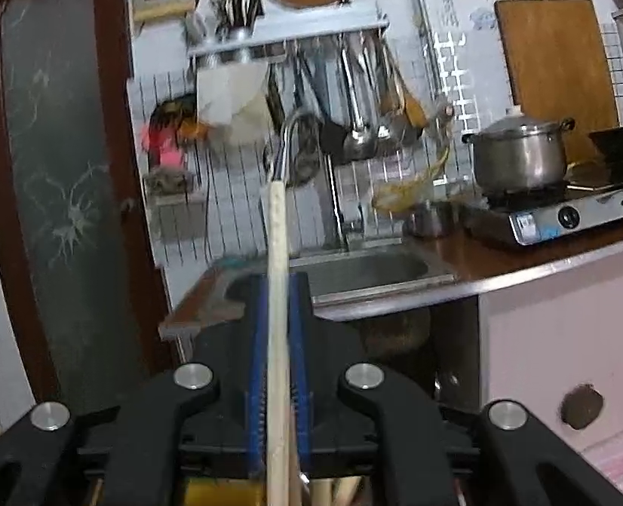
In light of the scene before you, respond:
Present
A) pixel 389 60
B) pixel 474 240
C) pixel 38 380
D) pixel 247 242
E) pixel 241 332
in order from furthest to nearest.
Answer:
pixel 38 380 > pixel 247 242 > pixel 389 60 > pixel 474 240 > pixel 241 332

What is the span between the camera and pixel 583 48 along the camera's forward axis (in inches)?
51.17

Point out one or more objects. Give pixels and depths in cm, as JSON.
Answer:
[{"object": "pale wooden chopstick", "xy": [276, 227], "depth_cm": 14.2}]

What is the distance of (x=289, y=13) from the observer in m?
1.25

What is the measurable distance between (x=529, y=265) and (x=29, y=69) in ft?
5.29

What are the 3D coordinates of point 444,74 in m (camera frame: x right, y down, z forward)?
(0.416, -0.529, 1.305)

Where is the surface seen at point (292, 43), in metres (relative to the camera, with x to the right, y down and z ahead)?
(-0.050, -0.598, 1.237)

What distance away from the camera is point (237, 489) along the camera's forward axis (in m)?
0.17

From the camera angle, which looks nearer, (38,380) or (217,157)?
(217,157)

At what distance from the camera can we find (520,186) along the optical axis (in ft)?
3.29

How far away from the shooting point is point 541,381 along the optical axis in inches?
37.63

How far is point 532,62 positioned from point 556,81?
4.27 inches

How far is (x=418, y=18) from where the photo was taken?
50.68 inches

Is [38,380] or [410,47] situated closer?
[410,47]

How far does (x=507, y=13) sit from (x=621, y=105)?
0.56 meters

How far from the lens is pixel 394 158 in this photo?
133.3 cm

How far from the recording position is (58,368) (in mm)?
1525

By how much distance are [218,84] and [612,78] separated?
4.511ft
